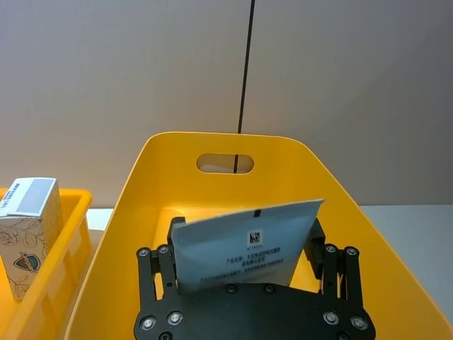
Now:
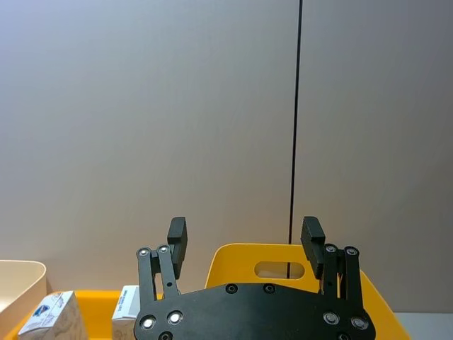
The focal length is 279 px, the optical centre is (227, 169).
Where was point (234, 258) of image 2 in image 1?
[172, 150]
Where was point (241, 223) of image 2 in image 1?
[180, 105]
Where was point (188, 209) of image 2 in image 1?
[109, 83]
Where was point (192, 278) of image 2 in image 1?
[121, 174]
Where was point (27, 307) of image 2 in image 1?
out of view
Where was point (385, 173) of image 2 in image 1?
[359, 49]
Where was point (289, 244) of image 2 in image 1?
[239, 133]
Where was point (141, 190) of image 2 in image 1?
[35, 51]
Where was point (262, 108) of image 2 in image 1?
out of view
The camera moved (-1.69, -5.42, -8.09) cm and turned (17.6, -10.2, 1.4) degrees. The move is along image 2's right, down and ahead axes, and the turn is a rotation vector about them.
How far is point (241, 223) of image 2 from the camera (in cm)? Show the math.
In image 1: (180, 105)
Lens distortion: small
Corrected for the turn = (180, 105) rotated by (-17.6, 10.2, -1.4) degrees = (230, 193)
Shift in y = 193 - 223 = -30 px
Pixels from centre = 193 - 169 = 24 px
Depth = (focal length * move down - pixels from centre * move ahead) / shift = (279 * (-5.42) - 24 * (-8.09)) / (-30) = (-1512.18 - (-194.16)) / (-30) = -1318.02 / (-30) = 43.9 cm
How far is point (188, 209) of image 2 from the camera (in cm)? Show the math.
In image 1: (109, 83)
Lens distortion: small
Corrected for the turn = (109, 83) rotated by (-17.6, 10.2, -1.4) degrees = (167, 176)
Shift in y = 176 - 209 = -33 px
Pixels from centre = 176 - 169 = 7 px
Depth = (focal length * move down - pixels from centre * move ahead) / shift = (279 * (-5.42) - 7 * (-8.09)) / (-33) = (-1512.18 - (-56.63)) / (-33) = -1455.55 / (-33) = 44.1 cm
